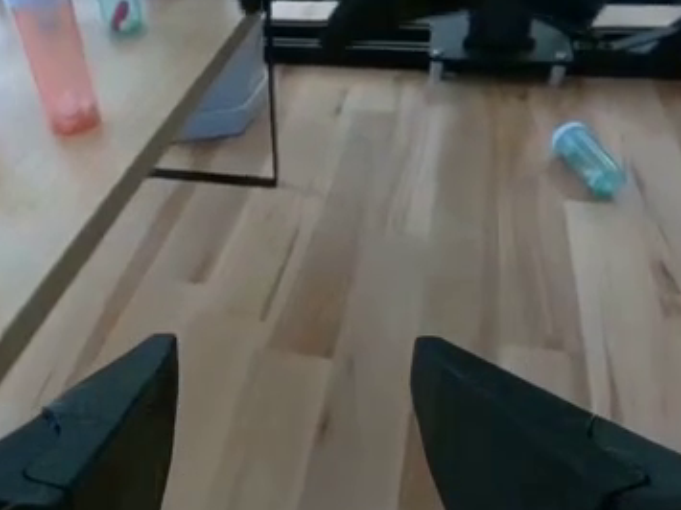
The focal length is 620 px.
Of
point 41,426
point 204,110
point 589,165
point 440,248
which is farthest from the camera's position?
point 204,110

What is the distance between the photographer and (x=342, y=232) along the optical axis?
432mm

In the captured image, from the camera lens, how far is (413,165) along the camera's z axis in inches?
19.48

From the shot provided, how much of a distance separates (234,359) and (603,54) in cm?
44.9

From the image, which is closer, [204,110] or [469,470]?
[469,470]

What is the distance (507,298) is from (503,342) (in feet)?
0.119

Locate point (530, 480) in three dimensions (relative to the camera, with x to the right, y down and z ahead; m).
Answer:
(0.022, 0.026, 0.076)

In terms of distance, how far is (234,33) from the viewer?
33.8 centimetres

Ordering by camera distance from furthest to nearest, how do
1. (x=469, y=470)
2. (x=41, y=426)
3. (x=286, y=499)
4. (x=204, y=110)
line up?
(x=204, y=110) → (x=286, y=499) → (x=469, y=470) → (x=41, y=426)

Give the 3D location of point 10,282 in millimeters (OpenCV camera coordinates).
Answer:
(-103, 9, 181)

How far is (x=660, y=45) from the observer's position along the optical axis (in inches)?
22.92

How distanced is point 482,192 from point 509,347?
0.483ft

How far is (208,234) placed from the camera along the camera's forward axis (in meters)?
0.430

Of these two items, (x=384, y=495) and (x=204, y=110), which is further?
(x=204, y=110)

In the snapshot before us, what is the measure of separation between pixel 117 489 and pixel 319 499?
0.235 m

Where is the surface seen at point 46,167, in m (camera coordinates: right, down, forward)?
(-0.116, -0.035, 0.232)

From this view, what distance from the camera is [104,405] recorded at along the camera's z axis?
72mm

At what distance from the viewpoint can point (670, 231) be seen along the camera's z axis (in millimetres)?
434

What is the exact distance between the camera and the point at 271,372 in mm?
338

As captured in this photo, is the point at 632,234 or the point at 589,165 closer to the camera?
the point at 632,234

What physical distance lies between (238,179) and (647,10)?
1.433ft

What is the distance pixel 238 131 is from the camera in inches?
20.92

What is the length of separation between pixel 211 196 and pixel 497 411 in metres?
0.406
